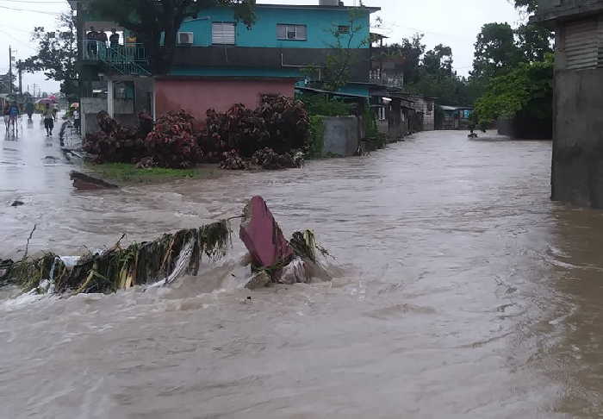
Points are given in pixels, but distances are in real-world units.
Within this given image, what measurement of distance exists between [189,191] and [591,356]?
10.9 meters

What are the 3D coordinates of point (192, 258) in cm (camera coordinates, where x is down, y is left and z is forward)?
(45, 101, 646)

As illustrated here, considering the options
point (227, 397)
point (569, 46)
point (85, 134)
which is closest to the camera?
point (227, 397)

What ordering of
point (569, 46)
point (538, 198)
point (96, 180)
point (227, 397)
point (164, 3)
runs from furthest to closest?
1. point (164, 3)
2. point (96, 180)
3. point (538, 198)
4. point (569, 46)
5. point (227, 397)

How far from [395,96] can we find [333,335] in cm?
4415

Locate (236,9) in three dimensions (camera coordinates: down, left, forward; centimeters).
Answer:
(-893, 291, 3133)

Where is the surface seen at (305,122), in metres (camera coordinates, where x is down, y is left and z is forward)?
(-2.60, -0.12, 21.03)

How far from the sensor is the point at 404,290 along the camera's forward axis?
6.18 metres

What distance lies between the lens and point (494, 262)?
23.7 ft

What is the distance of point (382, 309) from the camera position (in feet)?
18.2

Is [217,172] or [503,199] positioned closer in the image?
[503,199]

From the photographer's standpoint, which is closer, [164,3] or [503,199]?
[503,199]

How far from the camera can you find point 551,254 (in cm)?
765

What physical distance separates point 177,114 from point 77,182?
6106 mm

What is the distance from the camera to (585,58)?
1027 cm

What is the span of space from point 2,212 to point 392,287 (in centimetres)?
743

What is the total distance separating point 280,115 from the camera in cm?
2067

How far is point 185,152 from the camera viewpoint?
18938 millimetres

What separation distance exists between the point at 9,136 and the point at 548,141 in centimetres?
2685

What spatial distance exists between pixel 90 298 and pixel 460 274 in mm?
3409

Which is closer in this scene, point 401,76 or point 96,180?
point 96,180

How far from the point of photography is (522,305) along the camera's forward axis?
5.57 m

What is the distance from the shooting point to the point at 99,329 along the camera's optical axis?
17.0 feet
